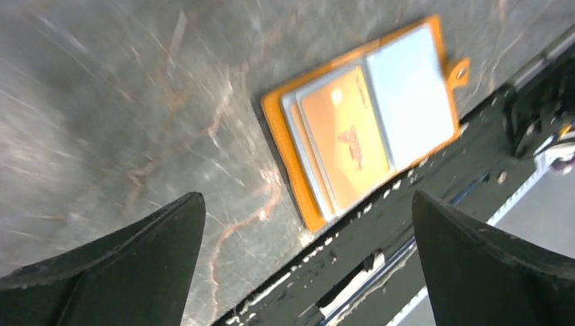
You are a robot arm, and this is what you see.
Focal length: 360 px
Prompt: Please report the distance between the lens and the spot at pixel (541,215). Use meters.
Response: approximately 0.413 meters

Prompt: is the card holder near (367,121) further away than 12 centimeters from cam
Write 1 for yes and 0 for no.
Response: 1

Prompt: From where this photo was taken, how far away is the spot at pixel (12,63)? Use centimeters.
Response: approximately 16.7 centimeters

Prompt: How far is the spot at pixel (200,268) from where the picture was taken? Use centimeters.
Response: approximately 22.9 centimeters

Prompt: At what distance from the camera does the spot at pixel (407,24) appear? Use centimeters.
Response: approximately 26.2 centimeters

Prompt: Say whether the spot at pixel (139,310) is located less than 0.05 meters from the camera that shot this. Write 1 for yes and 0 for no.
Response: 0

